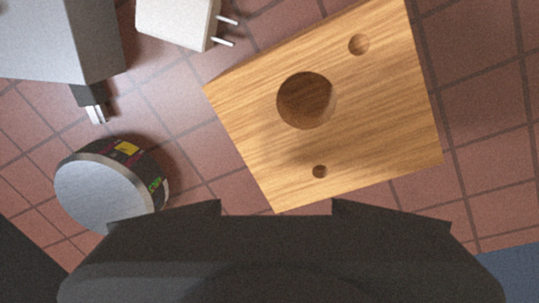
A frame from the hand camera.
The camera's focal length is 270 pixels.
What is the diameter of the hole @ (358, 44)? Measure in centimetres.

1.0

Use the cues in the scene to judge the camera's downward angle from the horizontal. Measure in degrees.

61

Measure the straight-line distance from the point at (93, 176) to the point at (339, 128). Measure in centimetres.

18.4

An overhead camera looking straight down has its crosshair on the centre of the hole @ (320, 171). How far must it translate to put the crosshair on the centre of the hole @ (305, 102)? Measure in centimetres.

4.4

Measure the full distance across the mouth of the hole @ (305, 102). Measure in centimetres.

3.2

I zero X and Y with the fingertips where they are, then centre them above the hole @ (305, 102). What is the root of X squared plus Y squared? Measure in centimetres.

4.6

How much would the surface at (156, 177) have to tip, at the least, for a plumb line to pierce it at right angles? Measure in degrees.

90

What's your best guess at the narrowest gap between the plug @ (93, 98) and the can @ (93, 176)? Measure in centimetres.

1.5

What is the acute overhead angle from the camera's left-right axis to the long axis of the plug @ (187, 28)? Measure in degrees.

17

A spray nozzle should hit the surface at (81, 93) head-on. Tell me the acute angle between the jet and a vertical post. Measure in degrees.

0

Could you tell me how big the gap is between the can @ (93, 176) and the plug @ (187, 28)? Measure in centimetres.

9.3

